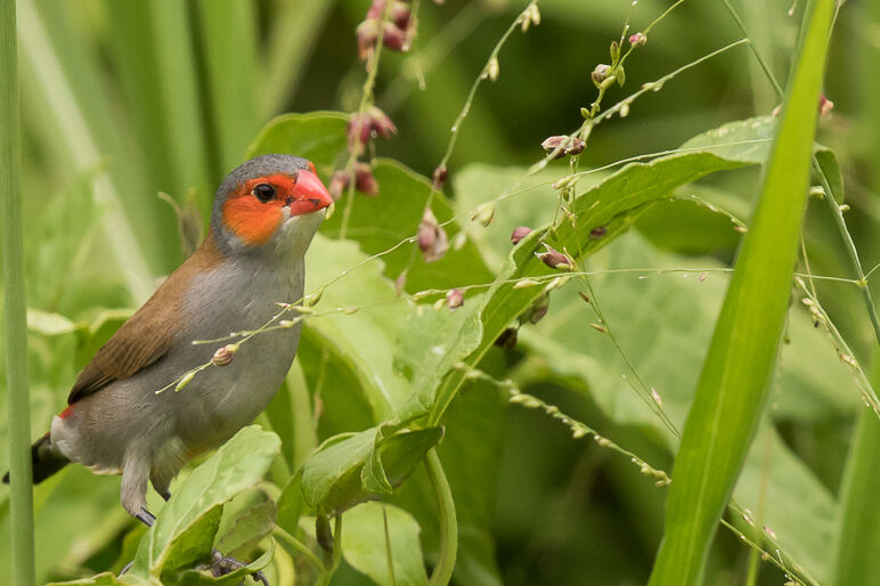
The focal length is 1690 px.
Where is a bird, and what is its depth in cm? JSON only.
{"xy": [193, 339], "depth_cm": 38.9}
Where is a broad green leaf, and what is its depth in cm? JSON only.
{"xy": [674, 173], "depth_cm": 35.3}
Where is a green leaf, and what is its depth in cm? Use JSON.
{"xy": [361, 326], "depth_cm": 42.9}
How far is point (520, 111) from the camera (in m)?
0.72
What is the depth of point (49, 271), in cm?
48.8
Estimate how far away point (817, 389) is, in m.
0.51
